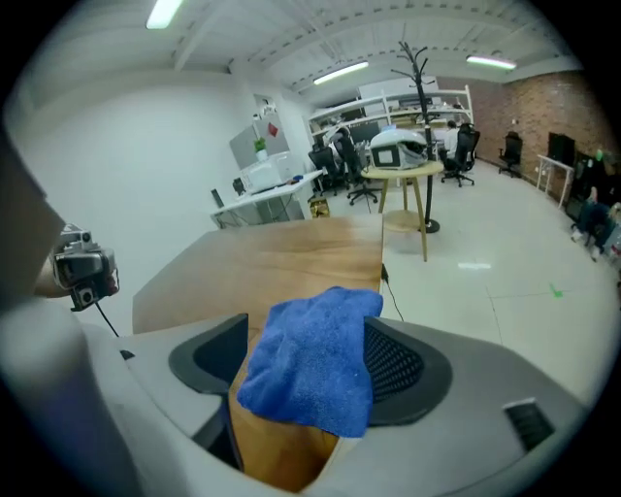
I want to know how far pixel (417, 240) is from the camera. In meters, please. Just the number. 1.206
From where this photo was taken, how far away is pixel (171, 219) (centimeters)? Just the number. 114.7
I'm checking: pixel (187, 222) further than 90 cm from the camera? Yes.
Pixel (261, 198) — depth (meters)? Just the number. 1.061
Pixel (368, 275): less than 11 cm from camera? No.
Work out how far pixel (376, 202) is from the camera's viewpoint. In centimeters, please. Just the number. 213.3
